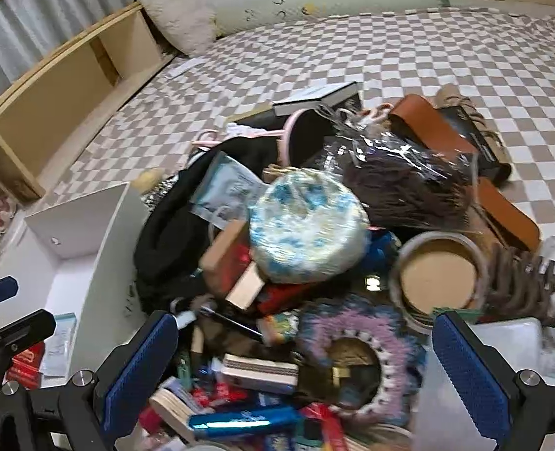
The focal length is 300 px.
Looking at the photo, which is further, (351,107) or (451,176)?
(351,107)

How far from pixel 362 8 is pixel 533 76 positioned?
0.658 meters

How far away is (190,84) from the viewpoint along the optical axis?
77.9cm

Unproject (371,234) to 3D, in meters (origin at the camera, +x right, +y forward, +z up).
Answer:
(0.074, 0.229, -0.007)

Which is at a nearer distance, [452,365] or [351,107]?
[452,365]

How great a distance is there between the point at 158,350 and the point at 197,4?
1238 mm

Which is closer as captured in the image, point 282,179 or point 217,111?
point 282,179

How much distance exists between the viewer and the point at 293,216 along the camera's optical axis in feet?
0.782

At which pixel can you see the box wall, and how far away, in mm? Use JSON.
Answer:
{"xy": [107, 232], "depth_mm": 283}

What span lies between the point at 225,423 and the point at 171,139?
1.891 ft

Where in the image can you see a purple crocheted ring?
[352, 354]

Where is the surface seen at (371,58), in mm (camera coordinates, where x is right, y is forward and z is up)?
(208, 595, 387)

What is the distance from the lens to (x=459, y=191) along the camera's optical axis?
20.8 cm

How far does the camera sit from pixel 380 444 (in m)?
0.148

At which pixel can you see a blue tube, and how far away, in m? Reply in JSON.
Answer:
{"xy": [245, 420], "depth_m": 0.182}

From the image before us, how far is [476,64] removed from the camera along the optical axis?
47.8cm

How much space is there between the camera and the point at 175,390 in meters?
0.205

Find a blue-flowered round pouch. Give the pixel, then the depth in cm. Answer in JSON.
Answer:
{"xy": [308, 232], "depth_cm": 22.4}

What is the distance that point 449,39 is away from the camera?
0.581 metres

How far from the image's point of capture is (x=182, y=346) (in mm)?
256

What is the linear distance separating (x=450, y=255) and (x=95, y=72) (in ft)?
4.240
